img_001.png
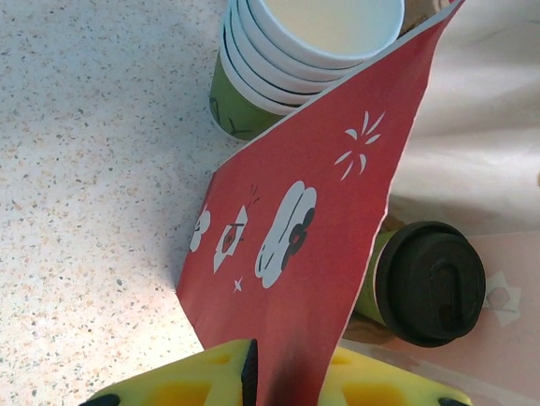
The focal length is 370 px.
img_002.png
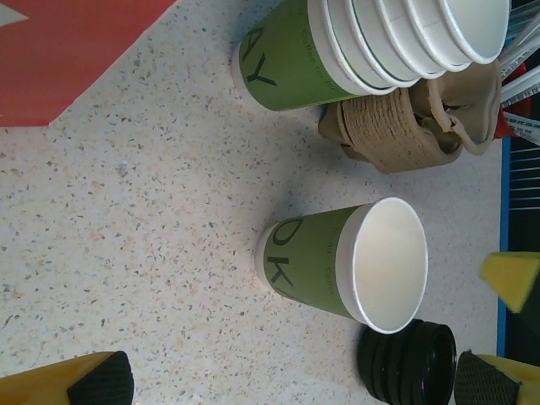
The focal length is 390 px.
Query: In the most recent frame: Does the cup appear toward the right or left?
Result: right
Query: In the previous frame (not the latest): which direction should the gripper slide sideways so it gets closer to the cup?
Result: right
